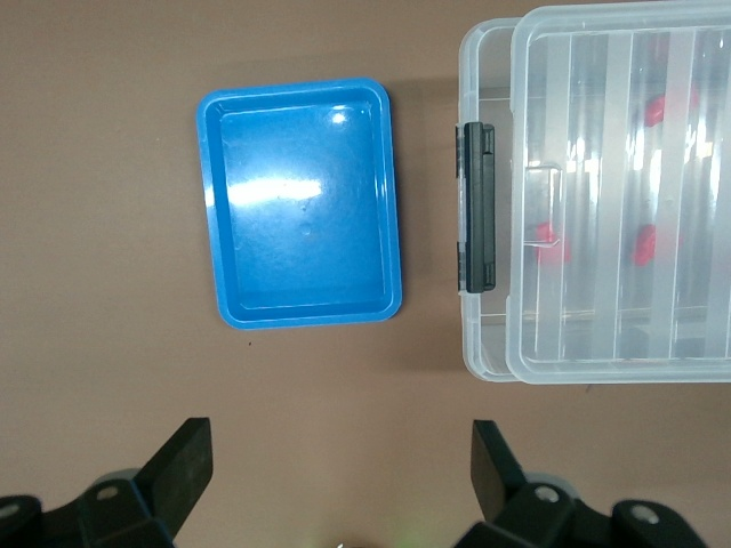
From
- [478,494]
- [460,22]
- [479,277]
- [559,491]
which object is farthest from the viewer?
[460,22]

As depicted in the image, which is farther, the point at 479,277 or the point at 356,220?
the point at 356,220

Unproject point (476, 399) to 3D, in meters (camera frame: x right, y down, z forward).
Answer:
(0.164, 0.183, 0.672)

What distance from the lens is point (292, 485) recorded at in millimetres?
697

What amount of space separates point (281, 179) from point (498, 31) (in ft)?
1.10

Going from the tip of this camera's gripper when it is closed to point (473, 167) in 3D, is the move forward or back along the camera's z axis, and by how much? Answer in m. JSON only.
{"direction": "forward", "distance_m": 0.290}

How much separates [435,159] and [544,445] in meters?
0.47

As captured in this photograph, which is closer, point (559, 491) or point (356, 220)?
point (559, 491)

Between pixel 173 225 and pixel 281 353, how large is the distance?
24.5cm

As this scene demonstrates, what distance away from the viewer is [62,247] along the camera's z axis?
64.9 cm

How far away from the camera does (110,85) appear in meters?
0.61

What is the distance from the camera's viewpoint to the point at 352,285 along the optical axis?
64.9cm

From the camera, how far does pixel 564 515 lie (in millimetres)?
97

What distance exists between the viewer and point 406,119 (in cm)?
61.5

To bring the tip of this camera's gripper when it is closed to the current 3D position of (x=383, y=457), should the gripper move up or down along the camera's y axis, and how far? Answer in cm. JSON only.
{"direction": "down", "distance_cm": 21.6}

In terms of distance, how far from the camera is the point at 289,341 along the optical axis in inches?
26.12

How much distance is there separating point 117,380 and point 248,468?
244 millimetres

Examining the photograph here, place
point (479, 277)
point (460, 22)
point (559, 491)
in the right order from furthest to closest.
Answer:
point (460, 22) > point (479, 277) > point (559, 491)

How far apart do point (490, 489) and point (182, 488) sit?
0.09 m

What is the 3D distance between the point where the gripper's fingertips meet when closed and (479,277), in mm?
339

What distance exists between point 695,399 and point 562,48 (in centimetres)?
56.1

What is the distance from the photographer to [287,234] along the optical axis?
0.64 m

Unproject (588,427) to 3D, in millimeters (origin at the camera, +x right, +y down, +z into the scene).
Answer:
(338, 229, 676)

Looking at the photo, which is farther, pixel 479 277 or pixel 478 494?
pixel 479 277

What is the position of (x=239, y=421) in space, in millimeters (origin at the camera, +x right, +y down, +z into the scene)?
(-201, 221, 683)

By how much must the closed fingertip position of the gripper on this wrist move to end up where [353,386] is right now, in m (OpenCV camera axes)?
(-0.013, 0.101, 0.508)

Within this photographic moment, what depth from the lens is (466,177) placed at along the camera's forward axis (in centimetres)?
46.0
